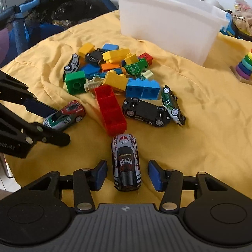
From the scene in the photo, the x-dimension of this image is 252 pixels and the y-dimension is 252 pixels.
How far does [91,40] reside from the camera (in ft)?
0.966

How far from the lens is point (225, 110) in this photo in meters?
0.202

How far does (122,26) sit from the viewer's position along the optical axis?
29.2 centimetres

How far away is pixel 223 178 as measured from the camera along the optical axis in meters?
0.146

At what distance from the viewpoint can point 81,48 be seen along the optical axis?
232mm

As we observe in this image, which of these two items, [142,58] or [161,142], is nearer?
[161,142]

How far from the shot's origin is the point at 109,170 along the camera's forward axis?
0.153m

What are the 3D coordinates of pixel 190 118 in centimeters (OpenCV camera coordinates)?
(9.1, -1.1, 18.9)

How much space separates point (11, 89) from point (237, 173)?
0.310 metres

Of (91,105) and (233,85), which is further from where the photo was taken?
(233,85)

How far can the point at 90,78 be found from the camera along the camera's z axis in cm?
21.4

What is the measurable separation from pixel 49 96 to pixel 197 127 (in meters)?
0.223

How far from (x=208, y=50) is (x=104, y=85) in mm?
219

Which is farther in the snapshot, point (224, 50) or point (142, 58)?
point (224, 50)

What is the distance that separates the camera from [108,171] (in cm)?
15.2

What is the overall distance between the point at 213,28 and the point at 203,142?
0.201 meters

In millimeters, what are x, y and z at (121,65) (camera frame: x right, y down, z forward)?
(-8, -103, 230)
